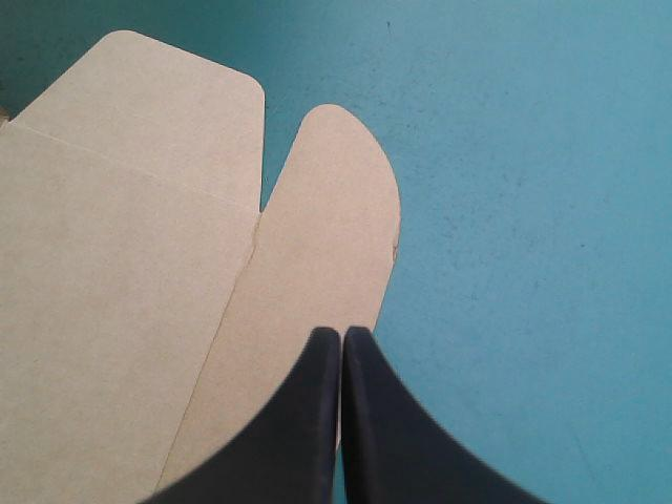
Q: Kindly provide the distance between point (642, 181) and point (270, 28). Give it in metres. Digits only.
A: 0.298
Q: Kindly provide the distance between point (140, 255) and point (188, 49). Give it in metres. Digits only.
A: 0.166
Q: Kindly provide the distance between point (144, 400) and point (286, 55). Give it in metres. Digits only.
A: 0.267
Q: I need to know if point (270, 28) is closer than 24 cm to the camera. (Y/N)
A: N
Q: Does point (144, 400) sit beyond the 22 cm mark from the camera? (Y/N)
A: Y
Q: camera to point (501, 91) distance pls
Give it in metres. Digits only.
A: 0.393
